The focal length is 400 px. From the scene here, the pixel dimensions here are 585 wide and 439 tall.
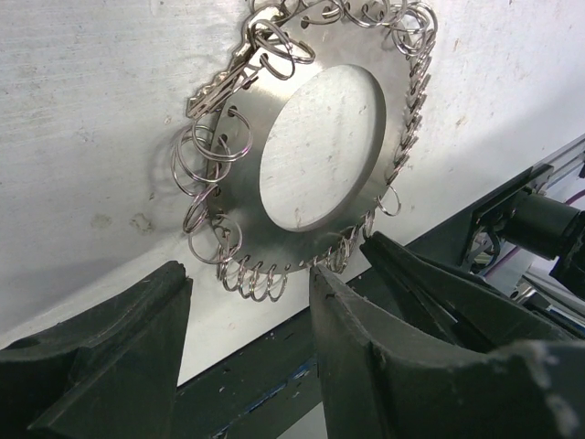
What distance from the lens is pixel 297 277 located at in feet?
0.80

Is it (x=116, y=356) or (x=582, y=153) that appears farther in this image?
(x=582, y=153)

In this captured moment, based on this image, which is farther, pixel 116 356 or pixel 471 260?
pixel 471 260

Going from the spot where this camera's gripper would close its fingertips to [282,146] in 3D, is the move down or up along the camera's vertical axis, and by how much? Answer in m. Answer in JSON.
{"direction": "up", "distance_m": 0.052}

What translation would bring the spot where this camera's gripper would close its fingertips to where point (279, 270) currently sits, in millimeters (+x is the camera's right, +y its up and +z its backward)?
(10, -10, -74)

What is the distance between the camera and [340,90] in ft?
0.64

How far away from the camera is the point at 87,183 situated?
0.418 feet

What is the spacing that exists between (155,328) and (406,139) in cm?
20.0

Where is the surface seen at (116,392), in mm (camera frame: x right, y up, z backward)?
(-35, -34, -75)

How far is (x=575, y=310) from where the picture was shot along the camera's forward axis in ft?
2.40

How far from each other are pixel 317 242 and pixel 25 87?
0.17 m

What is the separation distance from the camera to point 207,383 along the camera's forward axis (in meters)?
0.23

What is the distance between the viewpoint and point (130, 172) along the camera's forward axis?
13.7 centimetres

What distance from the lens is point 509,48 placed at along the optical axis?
0.990ft

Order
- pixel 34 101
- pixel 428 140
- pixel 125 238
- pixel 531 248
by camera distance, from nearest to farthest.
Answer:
pixel 34 101
pixel 125 238
pixel 428 140
pixel 531 248

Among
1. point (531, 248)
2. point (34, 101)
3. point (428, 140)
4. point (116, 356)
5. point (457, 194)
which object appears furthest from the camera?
point (531, 248)

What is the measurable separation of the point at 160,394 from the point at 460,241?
15.06 inches

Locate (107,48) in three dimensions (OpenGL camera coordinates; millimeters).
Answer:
(-56, 51, -114)

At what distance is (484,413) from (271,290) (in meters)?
0.20

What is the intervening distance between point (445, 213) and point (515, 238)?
151 millimetres

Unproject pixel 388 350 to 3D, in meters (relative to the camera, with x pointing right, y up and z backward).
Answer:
(0.016, -0.023, -0.070)

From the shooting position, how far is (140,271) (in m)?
0.16

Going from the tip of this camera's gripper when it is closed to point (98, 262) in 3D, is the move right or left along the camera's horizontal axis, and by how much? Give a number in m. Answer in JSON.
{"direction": "left", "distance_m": 0.056}

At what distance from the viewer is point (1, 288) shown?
4.80 inches

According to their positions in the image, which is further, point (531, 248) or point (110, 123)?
point (531, 248)

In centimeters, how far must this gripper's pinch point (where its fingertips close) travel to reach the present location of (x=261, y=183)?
5.2

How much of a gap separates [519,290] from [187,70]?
809 millimetres
